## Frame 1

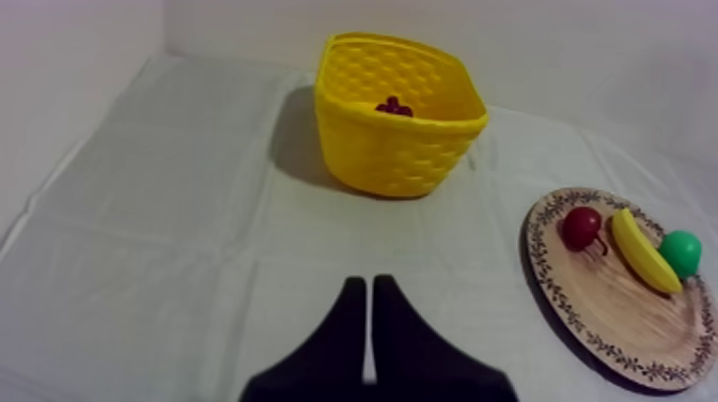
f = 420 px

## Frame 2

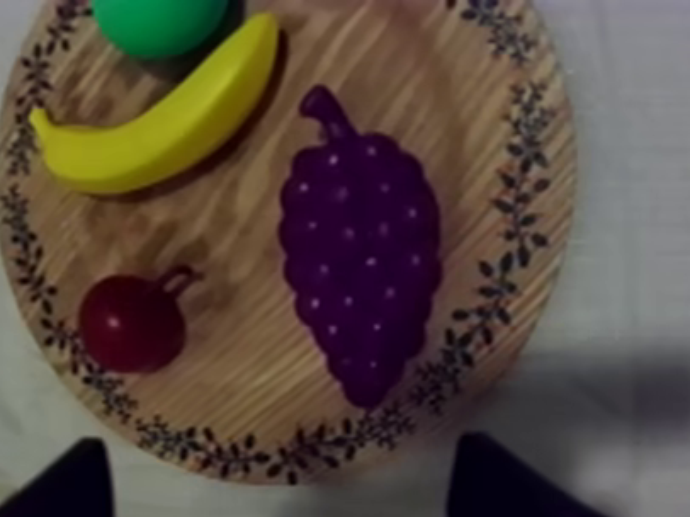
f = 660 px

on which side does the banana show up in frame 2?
left
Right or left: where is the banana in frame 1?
right
